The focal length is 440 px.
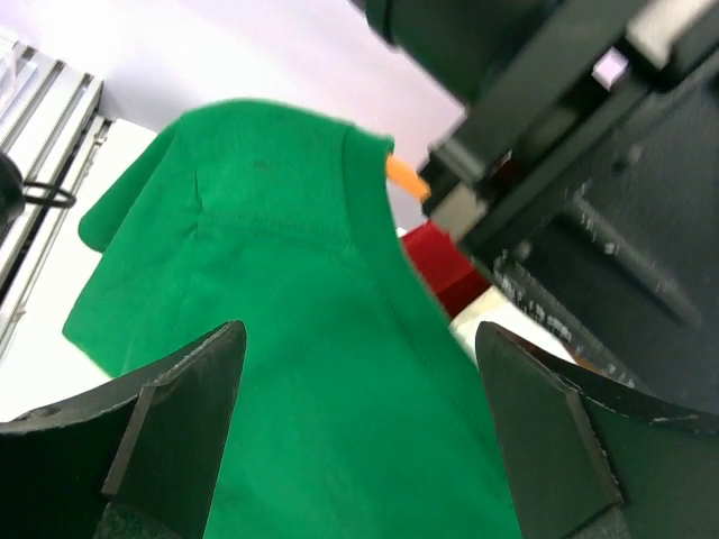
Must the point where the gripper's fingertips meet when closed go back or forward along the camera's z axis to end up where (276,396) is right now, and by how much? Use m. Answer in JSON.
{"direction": "forward", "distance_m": 0.052}

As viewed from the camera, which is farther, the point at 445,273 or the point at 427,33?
the point at 445,273

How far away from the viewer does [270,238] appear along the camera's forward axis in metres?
0.20

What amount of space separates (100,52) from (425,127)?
0.42m

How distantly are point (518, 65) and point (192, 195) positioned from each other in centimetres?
18.2

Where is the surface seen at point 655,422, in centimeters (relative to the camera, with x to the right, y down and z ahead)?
(4.3, 2.2, 6.4)

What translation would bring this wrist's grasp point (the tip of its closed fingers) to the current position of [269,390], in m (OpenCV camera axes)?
(-0.042, 0.034, 0.053)

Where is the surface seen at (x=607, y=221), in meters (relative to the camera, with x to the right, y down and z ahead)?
(0.057, -0.012, 0.102)

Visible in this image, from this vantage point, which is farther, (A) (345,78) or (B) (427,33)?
(A) (345,78)

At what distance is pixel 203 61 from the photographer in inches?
20.84

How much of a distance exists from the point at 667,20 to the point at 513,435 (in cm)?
9.4

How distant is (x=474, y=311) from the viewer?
1.030ft

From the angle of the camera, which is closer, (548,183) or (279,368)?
(548,183)

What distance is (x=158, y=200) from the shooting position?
230 mm

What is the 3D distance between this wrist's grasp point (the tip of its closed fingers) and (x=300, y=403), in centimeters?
6.7

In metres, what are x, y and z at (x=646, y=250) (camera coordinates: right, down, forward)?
(0.066, -0.005, 0.102)

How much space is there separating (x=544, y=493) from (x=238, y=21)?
552mm

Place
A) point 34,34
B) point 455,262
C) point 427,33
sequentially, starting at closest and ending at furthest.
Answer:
point 427,33, point 455,262, point 34,34

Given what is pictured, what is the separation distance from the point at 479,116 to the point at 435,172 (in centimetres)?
1.4

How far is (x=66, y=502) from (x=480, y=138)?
9.0 centimetres

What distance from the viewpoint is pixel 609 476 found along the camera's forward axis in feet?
0.23

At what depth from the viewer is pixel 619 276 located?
0.11 m

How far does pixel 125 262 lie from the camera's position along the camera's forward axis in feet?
0.82

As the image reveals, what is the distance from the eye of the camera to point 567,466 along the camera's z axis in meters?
0.08

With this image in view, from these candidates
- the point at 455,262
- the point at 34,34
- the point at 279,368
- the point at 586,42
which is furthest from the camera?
the point at 34,34

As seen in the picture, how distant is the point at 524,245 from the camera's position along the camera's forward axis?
10.3 cm

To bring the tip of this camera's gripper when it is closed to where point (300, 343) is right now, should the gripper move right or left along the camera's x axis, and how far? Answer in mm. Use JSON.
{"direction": "left", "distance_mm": 26}
